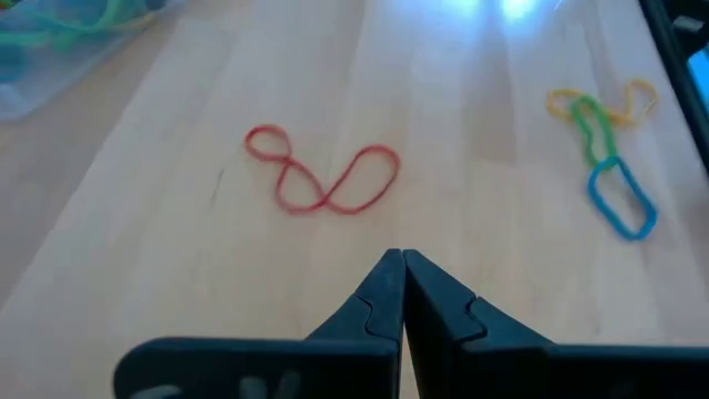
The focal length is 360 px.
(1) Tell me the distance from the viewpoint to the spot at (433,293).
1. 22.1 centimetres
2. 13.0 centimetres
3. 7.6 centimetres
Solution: 3
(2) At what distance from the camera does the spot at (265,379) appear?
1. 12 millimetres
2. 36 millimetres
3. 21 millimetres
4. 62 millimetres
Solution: 2
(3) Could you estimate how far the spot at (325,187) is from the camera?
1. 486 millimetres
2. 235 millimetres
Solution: 2
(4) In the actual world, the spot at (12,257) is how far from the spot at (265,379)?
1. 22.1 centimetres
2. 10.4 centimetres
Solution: 1
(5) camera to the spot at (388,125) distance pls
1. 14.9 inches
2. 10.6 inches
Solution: 2
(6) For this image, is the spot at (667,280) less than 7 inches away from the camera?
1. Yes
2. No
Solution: 2
